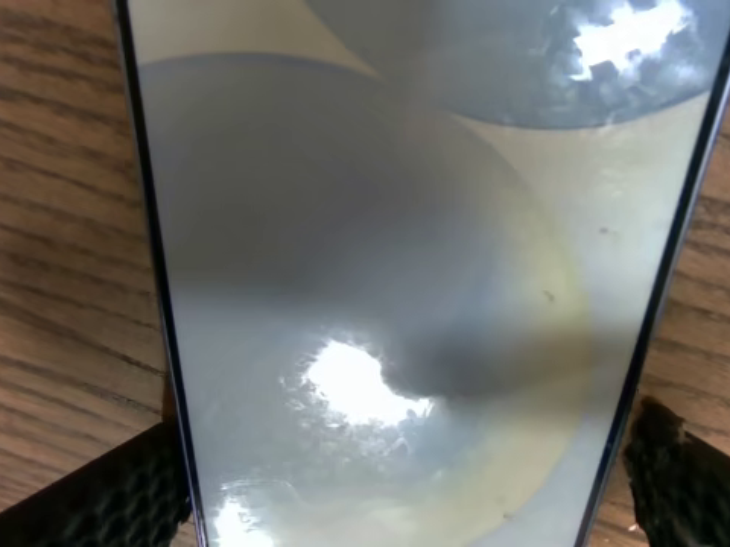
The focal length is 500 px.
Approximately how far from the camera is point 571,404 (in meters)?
0.086

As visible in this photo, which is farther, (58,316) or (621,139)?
(58,316)

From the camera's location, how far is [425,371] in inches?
3.31

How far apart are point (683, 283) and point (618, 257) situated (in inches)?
0.58

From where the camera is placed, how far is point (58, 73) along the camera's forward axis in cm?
7.2

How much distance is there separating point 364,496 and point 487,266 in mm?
53

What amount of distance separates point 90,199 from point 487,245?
6.2 cm

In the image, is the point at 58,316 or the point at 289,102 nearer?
the point at 289,102

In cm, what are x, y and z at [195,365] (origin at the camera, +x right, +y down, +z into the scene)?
(-2.9, 1.6, 8.7)

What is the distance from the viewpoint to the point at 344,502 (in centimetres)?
9.7

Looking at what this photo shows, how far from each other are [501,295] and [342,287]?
0.025 meters

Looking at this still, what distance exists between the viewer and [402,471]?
9.3cm

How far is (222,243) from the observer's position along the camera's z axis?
77mm

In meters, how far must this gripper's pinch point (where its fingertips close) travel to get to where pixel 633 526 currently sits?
0.057

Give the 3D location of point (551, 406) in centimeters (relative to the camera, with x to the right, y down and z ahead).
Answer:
(3.4, 2.4, 8.7)

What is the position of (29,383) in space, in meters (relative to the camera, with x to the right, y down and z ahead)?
(-0.062, 0.021, 0.095)

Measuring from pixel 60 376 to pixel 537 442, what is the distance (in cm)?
8.9

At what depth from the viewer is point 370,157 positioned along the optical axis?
0.071m

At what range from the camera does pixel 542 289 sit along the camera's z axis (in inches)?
3.04

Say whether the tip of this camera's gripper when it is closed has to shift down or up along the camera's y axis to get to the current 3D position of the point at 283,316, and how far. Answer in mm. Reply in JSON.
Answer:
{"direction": "up", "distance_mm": 27}

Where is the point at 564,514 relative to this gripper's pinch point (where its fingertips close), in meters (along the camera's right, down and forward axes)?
(0.036, 0.015, 0.003)

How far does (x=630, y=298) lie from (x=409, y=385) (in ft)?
0.129

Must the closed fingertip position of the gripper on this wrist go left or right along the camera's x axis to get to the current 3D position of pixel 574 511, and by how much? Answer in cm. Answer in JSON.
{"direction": "right", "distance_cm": 3.7}

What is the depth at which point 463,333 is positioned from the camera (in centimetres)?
8.1
